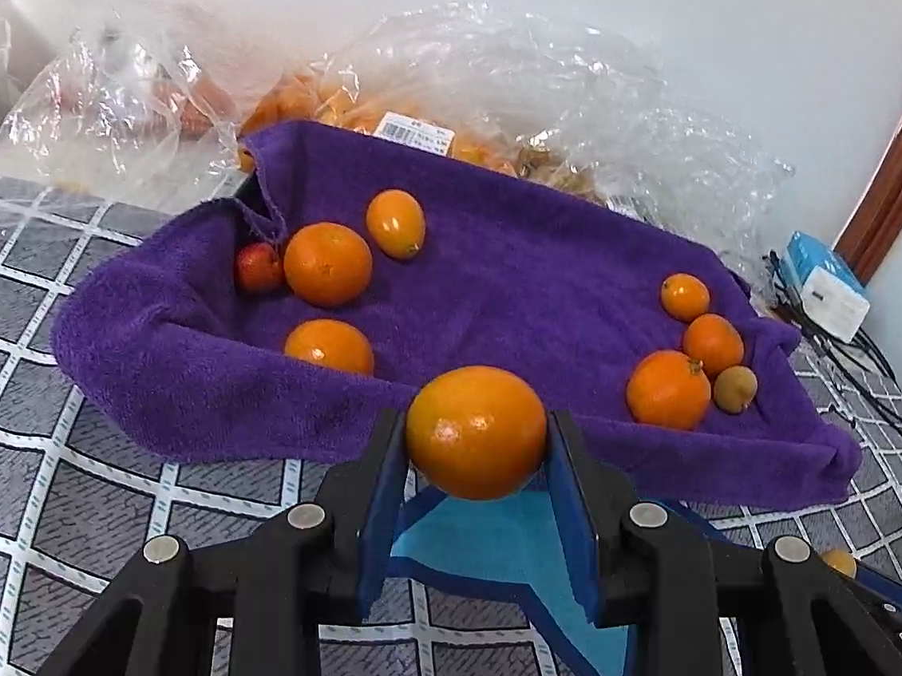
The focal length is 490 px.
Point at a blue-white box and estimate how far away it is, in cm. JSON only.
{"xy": [835, 300], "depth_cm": 42.4}
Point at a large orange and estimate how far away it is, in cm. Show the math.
Position in the image: (476, 426)
Opposite edges: (405, 432), (545, 432)
Size in the image = 545 - 405 = 140 px
Real size: about 3.2 cm
Depth = focal length * real size / size in the image = 490 * 3.2 / 140 = 11.2 cm
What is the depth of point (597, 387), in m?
0.236
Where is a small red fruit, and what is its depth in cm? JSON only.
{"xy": [259, 267], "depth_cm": 19.3}
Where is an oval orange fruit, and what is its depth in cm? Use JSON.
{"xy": [666, 390], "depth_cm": 21.0}
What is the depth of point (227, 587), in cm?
6.2
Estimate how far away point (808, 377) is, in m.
0.326
